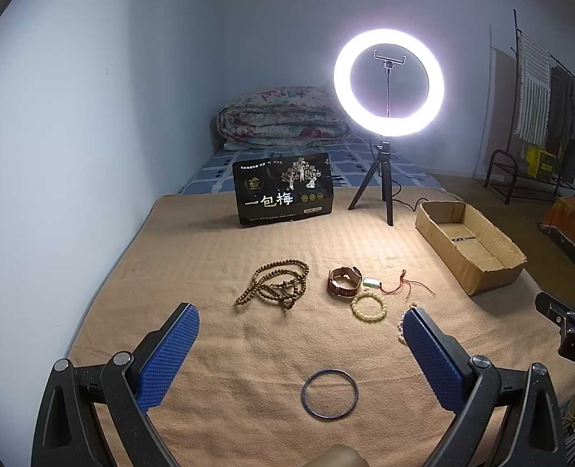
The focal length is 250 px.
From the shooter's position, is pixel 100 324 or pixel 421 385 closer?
pixel 421 385

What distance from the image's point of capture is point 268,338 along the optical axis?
0.335 m

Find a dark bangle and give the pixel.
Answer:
(330, 393)

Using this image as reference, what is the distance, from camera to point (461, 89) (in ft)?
4.690

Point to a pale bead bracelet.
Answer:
(369, 307)

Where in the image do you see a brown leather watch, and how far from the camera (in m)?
(344, 281), 0.427 m

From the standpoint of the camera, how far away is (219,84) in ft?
4.185

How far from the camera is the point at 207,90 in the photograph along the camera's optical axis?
1.087 meters

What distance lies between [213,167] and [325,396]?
103.5 centimetres

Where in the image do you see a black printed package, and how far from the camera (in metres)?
(283, 190), 0.578 metres

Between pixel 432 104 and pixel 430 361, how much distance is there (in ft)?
1.914

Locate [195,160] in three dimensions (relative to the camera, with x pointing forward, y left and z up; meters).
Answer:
(1.021, 0.410, 0.324)

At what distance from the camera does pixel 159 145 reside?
694mm

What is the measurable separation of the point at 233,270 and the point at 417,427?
0.399 metres

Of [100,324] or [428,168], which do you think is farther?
[428,168]

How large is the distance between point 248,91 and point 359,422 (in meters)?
1.775

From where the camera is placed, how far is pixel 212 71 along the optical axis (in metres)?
1.124

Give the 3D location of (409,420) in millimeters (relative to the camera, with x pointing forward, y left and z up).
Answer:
(210, -145, -227)

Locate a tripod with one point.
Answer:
(388, 176)

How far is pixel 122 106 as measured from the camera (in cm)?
47.1

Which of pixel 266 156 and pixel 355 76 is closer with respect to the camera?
pixel 355 76

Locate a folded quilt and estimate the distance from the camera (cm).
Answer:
(281, 118), 119.8 cm

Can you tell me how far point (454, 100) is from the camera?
149.6 cm
